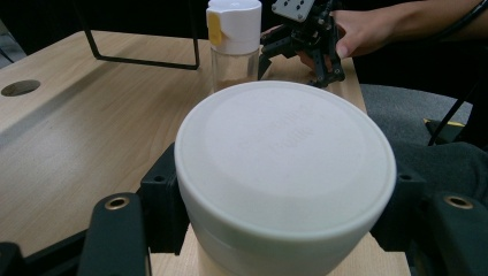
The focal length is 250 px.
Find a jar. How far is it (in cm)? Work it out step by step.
Location: (284, 173)
Opposite edges: (178, 178), (396, 178)
Size in the image = 396 - 178 = 218 px
Physical size ≈ 5.9 cm
Distance = focal length · physical size / size in the image = 250 · 5.9 / 218 = 6.8 cm
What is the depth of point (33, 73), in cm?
38.1
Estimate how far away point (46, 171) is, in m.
0.240
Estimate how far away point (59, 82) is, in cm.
36.4
